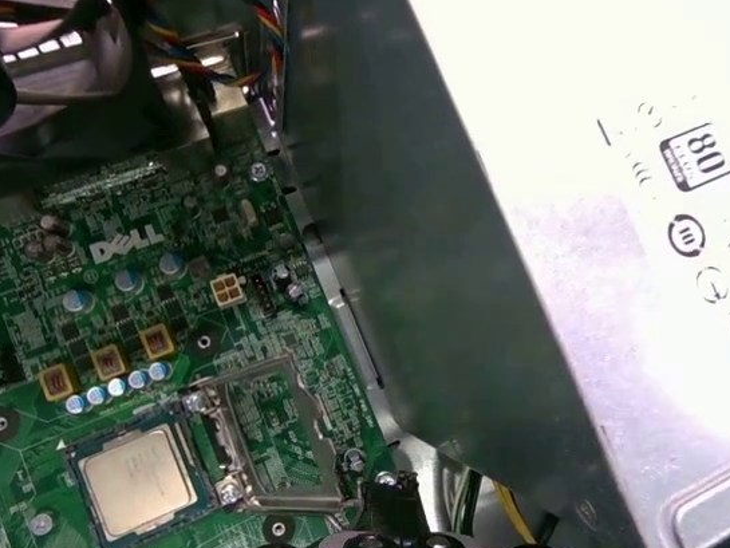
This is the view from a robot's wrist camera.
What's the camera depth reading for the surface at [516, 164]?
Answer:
0.077m.
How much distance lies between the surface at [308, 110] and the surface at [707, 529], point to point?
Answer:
0.138m.
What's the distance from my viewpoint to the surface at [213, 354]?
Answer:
0.202m.
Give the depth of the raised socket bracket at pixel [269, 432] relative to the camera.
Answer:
0.201m.
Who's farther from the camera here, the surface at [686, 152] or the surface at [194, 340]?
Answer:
The surface at [194, 340].
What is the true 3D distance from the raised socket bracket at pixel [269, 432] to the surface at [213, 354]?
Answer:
0.037m.
